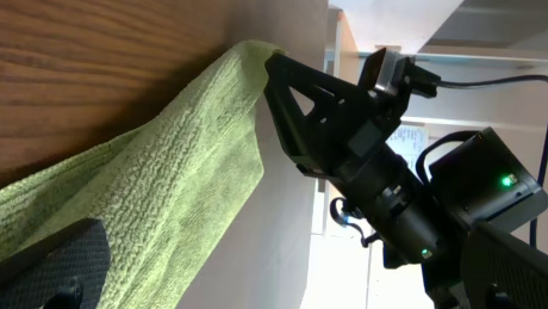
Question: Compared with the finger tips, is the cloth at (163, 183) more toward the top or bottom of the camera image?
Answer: top

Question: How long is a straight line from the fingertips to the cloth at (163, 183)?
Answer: approx. 11.2cm

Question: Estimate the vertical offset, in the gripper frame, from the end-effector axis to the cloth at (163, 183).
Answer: down 4.8cm

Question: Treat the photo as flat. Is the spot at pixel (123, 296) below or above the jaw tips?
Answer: below

